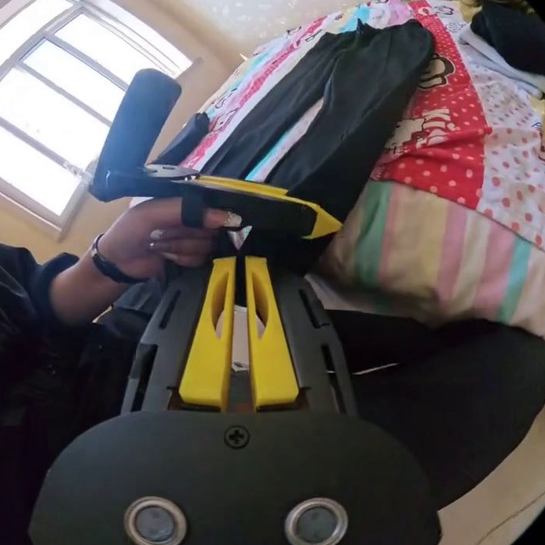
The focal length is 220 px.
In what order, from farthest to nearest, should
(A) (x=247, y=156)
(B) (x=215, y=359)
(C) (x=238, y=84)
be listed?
(C) (x=238, y=84) > (A) (x=247, y=156) > (B) (x=215, y=359)

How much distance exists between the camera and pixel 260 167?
0.345 meters

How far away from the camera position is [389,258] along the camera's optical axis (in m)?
0.195

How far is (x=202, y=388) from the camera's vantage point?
5.9 cm

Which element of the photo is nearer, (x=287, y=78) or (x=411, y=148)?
(x=411, y=148)

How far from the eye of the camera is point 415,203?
0.179 metres

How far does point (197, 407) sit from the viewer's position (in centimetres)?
5.7

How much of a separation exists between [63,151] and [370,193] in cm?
196.4

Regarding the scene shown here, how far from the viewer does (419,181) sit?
178 millimetres

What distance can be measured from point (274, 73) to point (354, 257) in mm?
832

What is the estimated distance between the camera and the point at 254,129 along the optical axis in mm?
446

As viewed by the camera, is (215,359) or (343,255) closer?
(215,359)

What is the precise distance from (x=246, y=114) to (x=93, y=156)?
4.843 feet

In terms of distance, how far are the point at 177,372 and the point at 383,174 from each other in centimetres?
24.5

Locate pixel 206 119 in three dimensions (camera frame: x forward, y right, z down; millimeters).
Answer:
(747, -250, -631)

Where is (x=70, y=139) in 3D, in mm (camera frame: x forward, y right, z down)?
(982, -1459, -1006)

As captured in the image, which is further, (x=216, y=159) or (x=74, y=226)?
(x=74, y=226)

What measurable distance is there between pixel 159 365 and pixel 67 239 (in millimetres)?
1755

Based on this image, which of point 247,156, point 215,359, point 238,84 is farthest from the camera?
point 238,84

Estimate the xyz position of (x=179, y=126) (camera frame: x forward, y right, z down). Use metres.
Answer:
(1.378, -0.688, -1.149)

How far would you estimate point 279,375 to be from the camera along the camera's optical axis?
6.7 centimetres

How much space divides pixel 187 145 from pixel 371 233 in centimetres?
77.8

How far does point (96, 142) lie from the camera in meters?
1.136
